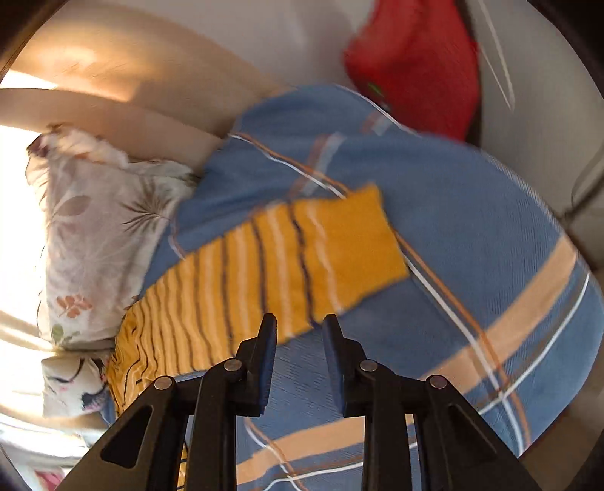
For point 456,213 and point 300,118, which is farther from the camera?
point 300,118

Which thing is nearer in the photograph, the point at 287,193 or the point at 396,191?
the point at 396,191

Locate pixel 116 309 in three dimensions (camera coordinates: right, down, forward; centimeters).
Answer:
(-32.5, 8.9, 30.8)

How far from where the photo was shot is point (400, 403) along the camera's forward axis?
56 millimetres

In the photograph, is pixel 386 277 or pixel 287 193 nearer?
pixel 386 277

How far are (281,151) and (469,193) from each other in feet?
0.714

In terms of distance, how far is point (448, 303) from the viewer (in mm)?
156

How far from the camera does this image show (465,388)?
0.125 metres

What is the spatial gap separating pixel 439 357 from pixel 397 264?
85mm

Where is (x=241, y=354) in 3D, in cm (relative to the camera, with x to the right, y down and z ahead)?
(-2.3, 3.8, 8.6)

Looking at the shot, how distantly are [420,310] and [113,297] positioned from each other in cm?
43.4

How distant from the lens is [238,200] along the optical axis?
0.275m

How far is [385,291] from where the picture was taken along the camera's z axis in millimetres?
181

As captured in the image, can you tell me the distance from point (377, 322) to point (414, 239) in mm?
78

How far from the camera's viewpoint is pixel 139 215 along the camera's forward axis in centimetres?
27.9

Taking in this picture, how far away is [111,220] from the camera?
25.0 centimetres

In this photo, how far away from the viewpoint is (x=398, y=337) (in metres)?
0.167
